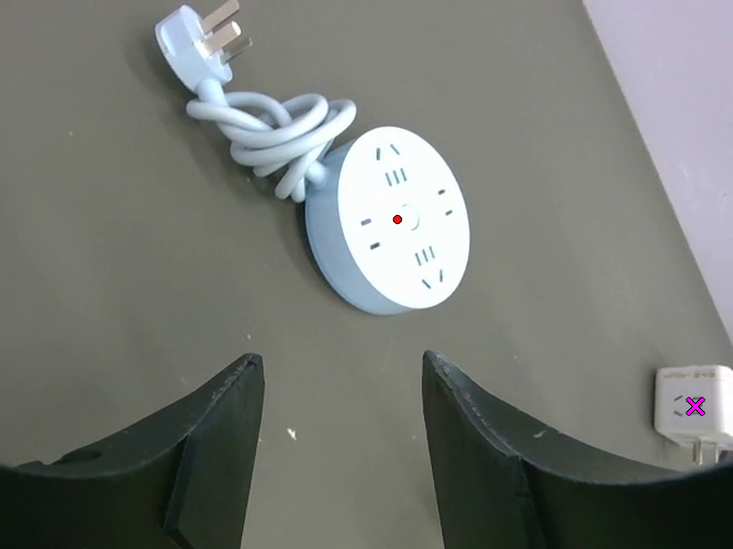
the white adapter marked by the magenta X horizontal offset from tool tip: 299 millimeters right
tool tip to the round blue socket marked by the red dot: 135 millimeters
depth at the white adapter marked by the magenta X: 408 millimeters
